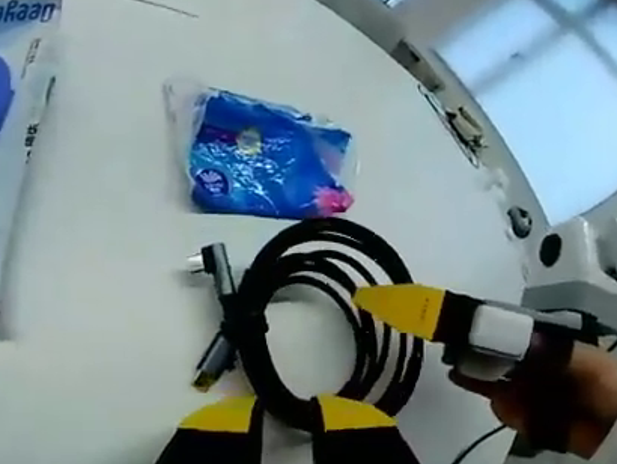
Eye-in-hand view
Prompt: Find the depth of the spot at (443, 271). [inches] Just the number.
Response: 13.6

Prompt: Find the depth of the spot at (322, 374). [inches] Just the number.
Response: 6.3

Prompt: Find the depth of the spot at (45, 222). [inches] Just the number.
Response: 3.9

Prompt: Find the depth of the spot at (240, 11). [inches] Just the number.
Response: 13.9

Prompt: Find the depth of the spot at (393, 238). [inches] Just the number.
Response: 11.5

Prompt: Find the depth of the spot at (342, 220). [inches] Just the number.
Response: 6.8

